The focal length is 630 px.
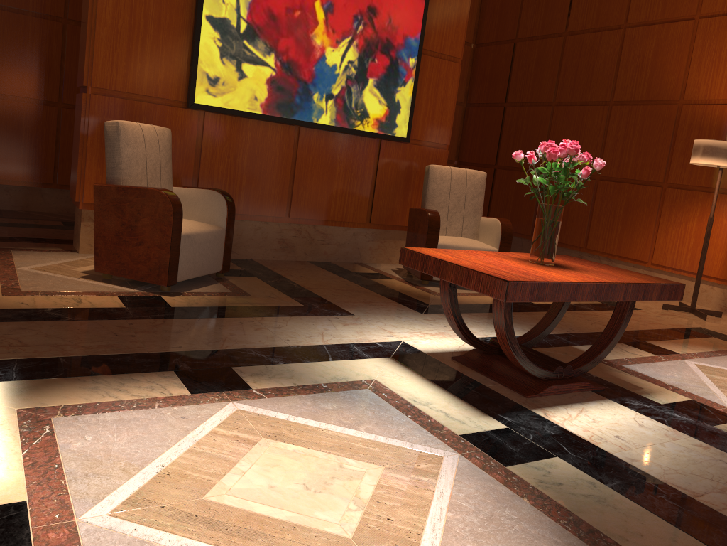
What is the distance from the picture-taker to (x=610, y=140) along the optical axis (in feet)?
22.1

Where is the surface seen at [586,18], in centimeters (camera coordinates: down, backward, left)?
(-256, -706, -250)

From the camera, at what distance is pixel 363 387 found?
2.57 metres

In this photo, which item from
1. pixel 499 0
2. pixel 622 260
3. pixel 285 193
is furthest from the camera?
pixel 499 0

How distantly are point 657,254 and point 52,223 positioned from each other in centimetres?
574

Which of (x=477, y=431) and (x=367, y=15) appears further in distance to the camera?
(x=367, y=15)

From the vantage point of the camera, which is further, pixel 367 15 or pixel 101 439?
pixel 367 15

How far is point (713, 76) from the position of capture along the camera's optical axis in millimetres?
5813

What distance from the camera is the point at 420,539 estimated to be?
1.57 metres

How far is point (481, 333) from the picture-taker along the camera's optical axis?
374 centimetres

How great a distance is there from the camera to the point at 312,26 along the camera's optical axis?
196 inches

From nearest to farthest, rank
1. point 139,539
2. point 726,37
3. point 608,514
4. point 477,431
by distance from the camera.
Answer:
point 139,539
point 608,514
point 477,431
point 726,37

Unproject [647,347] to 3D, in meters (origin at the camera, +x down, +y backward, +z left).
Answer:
(0.62, -3.93, -1.77)

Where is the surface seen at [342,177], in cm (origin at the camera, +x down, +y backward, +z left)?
(-61, -544, 18)

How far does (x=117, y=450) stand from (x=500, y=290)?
144cm

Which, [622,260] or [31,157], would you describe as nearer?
[31,157]

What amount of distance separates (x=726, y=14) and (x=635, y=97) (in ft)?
3.50

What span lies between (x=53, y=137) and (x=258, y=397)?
16.3 feet

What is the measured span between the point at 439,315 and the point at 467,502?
2.31 meters

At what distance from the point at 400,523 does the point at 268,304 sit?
2248 millimetres

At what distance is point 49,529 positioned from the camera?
4.65ft

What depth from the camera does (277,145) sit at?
508 cm

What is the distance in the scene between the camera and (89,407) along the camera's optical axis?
80.9 inches
